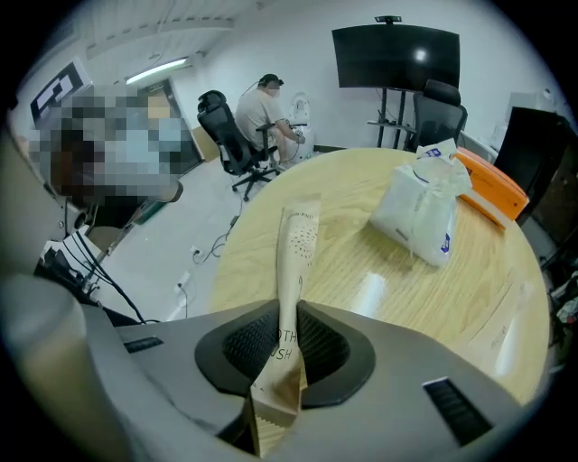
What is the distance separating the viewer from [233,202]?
6.628 feet

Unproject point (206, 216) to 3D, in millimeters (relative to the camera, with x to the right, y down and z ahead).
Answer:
(-1259, -297, 1978)

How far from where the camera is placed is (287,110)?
235.1 centimetres

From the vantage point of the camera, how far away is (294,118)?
2372 millimetres

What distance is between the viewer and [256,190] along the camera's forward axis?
2002mm

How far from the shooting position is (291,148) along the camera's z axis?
6.486 ft

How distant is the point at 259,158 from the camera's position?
1.635 metres

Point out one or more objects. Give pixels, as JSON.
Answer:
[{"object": "long tan paper packet", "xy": [297, 263]}]

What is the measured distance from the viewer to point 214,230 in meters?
1.723

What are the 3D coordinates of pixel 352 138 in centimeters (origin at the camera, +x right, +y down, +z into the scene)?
(128.7, -183.3, 210.1)

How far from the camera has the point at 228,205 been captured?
201.4 cm
